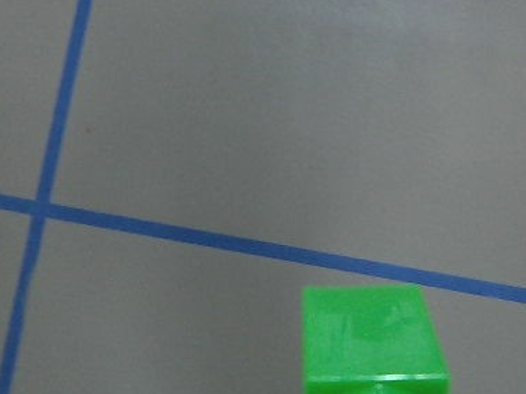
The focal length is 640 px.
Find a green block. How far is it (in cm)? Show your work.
Location: (377, 376)
Opposite edges: (305, 384), (448, 382)
Size in pixels = √((448 - 305)² + (384 - 382)²) = 143 px
Physical size ≈ 2.9 cm
Depth = focal length · physical size / size in pixels = 640 · 2.9 / 143 = 13.0 cm
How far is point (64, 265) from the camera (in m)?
0.426
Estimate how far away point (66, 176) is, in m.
0.431
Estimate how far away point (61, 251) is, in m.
0.427
